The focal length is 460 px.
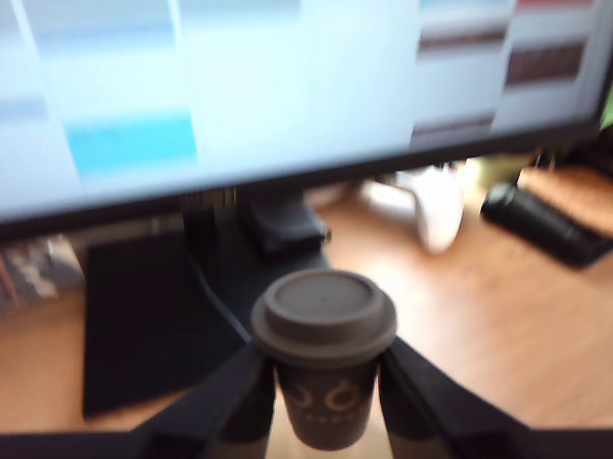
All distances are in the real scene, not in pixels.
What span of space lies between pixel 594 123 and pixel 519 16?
107 mm

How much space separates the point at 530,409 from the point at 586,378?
4.9 cm

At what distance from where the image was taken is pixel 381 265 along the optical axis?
0.37 meters

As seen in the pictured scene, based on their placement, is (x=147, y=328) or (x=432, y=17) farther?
(x=147, y=328)

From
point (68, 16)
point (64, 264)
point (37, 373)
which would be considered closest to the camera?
point (68, 16)

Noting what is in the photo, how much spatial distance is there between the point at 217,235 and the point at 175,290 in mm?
69

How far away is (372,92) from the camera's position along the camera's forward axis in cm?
24.4

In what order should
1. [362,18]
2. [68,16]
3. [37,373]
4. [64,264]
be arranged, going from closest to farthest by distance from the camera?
[68,16] < [362,18] < [37,373] < [64,264]

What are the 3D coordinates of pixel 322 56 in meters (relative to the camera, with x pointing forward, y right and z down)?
(0.225, 0.008, -0.084)

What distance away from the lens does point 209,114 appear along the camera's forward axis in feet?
0.72

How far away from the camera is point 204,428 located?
80 mm

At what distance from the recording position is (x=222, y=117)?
0.22 m

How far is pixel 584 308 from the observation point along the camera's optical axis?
338 mm

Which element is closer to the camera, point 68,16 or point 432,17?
point 68,16

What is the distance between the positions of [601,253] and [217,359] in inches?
12.39

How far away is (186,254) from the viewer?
1.210ft

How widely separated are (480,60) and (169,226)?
10.69 inches

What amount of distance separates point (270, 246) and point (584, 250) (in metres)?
0.25

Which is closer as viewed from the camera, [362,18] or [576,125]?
[362,18]

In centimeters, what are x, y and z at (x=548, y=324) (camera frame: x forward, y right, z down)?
(32.4, 16.8, 6.7)

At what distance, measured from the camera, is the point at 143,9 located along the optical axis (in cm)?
19.0

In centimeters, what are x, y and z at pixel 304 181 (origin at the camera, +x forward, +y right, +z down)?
(25.7, -0.1, -2.7)

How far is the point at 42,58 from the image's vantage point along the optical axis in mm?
186
